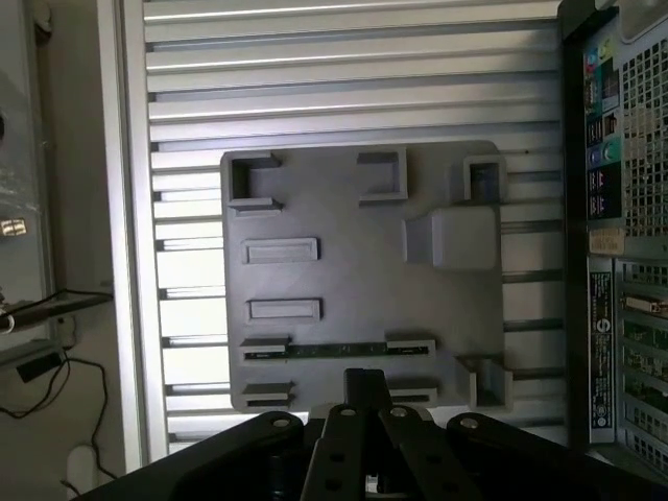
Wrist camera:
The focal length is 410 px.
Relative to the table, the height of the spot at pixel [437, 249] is 14.4 cm.
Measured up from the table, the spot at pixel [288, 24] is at 0.0 cm.
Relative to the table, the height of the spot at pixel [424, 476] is 25.3 cm.
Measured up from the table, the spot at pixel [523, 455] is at 24.1 cm.
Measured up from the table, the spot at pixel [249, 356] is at 2.9 cm.
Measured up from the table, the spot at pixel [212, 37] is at 0.0 cm.
